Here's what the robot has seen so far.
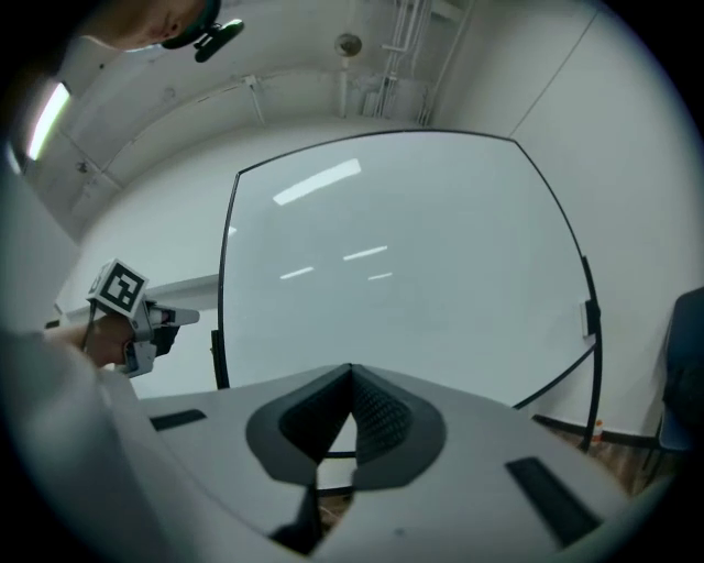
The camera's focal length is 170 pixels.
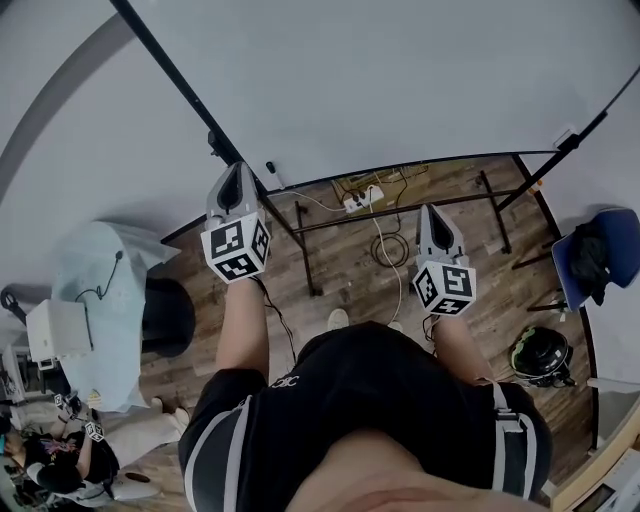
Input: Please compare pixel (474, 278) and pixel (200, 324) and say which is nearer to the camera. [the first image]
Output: Pixel (474, 278).
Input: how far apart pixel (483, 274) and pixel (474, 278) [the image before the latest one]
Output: 2.7 centimetres.
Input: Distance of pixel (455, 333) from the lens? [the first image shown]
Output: 30.5 centimetres.
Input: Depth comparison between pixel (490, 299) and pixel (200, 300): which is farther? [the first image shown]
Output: Pixel (200, 300).
